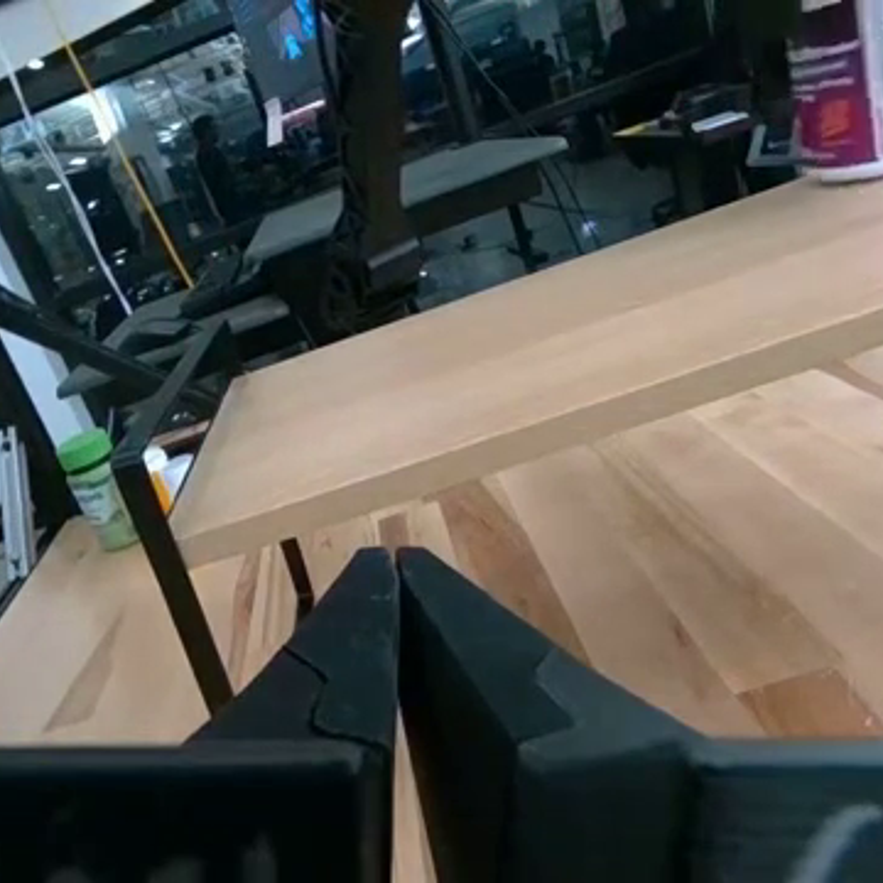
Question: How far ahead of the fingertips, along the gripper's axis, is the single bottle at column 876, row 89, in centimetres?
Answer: Around 25.5 centimetres to go.

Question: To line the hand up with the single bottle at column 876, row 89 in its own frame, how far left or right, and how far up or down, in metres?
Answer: Go 0.212 metres right and 0.078 metres up.

